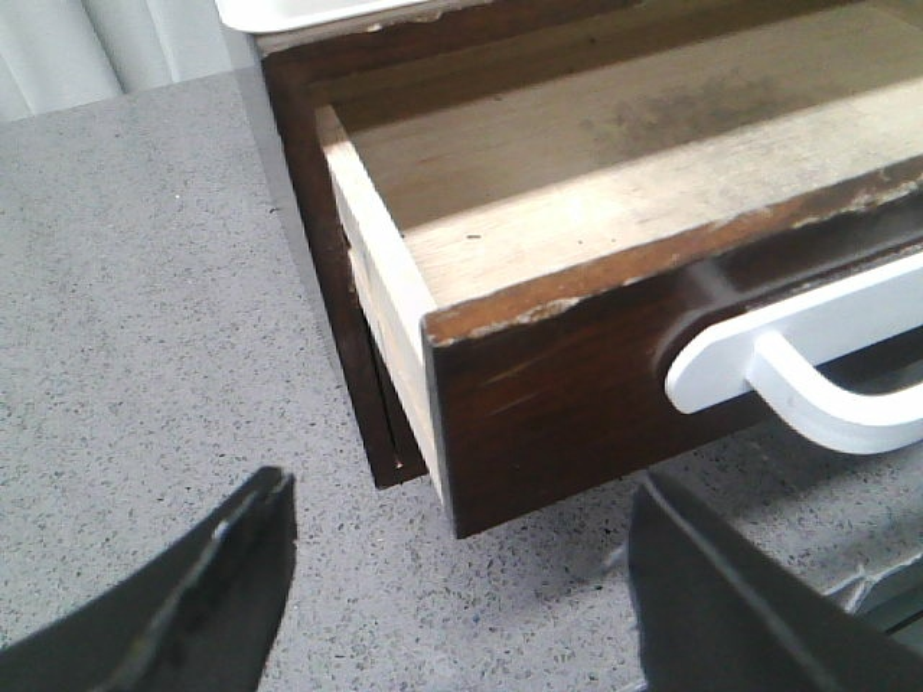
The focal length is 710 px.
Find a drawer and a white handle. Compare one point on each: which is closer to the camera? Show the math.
Drawer: pixel (579, 193), depth ≈ 28.8 cm
White handle: pixel (767, 349), depth ≈ 16.2 cm
Compare the depths: 16.2 < 28.8
Answer: white handle
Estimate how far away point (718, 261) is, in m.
0.147
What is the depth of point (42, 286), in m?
0.457
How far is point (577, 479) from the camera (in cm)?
18.4
